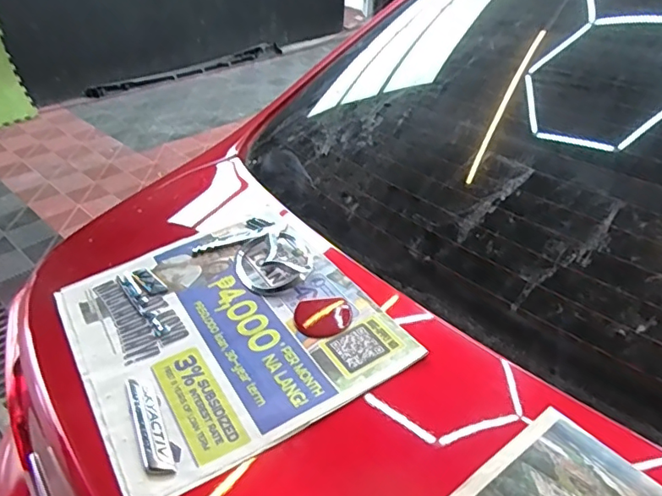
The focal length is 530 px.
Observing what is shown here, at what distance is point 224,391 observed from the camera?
475 millimetres

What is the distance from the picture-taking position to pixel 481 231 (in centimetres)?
58.9

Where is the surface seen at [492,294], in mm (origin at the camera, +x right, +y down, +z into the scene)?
(160, 47, 545)

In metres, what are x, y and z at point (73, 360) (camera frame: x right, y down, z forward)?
(-0.256, 0.111, 0.513)

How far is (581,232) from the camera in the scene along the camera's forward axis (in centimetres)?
54.9

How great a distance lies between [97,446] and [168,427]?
5.9 cm

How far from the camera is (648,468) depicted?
401 mm

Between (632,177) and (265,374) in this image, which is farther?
(632,177)

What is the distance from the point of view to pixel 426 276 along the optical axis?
58.4 cm

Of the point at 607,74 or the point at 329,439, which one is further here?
the point at 607,74

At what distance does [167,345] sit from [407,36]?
3.613 feet

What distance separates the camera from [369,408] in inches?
17.82

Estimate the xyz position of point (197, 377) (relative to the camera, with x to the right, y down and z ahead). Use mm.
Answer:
(-127, 121, 490)

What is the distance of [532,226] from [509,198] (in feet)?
0.146

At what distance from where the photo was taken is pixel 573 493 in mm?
392

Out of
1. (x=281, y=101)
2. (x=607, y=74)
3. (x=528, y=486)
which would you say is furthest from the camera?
(x=281, y=101)

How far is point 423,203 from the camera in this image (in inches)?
25.32

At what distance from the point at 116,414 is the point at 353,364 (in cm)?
21.6

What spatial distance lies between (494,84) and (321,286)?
1.190 ft

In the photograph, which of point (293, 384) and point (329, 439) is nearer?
point (329, 439)

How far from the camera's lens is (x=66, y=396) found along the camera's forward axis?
0.479 meters

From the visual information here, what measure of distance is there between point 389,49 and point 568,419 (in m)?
1.114

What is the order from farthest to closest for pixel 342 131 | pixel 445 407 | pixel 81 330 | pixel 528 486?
pixel 342 131 → pixel 81 330 → pixel 445 407 → pixel 528 486
